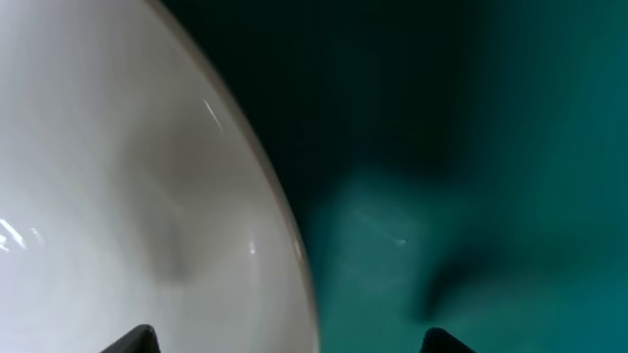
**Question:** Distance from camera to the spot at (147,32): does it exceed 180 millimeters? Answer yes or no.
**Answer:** no

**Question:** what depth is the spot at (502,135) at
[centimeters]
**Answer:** 8.8

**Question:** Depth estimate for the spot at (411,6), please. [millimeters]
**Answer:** 80

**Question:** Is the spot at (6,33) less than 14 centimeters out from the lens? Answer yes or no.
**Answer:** yes

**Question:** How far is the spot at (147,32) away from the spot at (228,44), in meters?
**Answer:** 0.017

